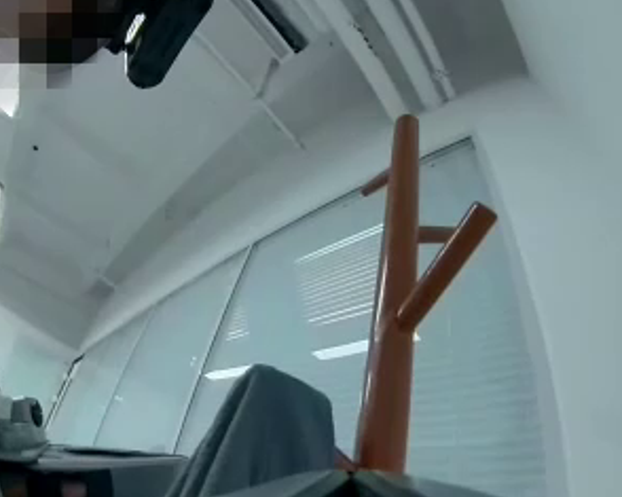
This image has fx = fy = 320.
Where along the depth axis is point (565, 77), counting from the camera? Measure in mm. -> About 633 millimetres from the camera.
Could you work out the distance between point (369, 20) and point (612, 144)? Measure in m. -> approx 0.970 metres
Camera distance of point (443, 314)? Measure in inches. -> I'd estimate 23.9 inches.
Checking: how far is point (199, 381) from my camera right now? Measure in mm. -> Depth: 948 millimetres.
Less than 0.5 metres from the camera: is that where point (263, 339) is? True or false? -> false
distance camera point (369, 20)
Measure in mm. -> I'd say 1118 millimetres.
